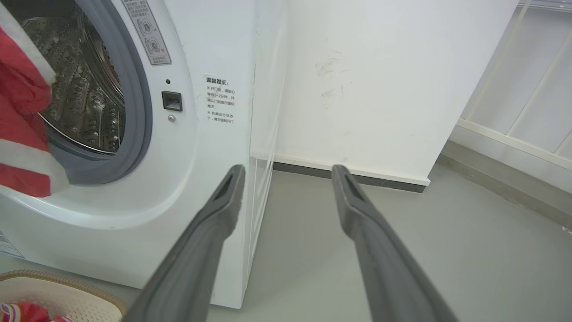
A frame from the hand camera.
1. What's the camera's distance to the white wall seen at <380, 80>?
~78.2 cm
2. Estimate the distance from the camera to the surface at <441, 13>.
~66.3 cm
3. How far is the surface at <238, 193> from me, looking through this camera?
~9.8 cm
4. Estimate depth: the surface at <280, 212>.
~79.5 cm
